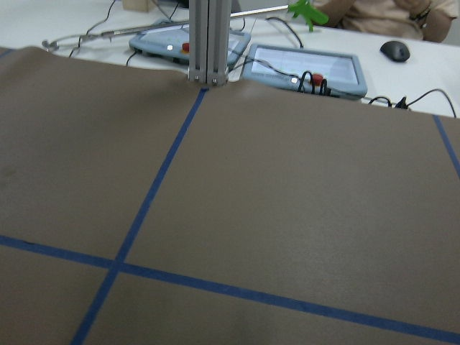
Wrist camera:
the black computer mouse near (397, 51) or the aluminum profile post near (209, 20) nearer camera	the aluminum profile post
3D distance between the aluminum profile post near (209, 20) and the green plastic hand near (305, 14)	66 cm
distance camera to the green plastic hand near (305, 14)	106 cm
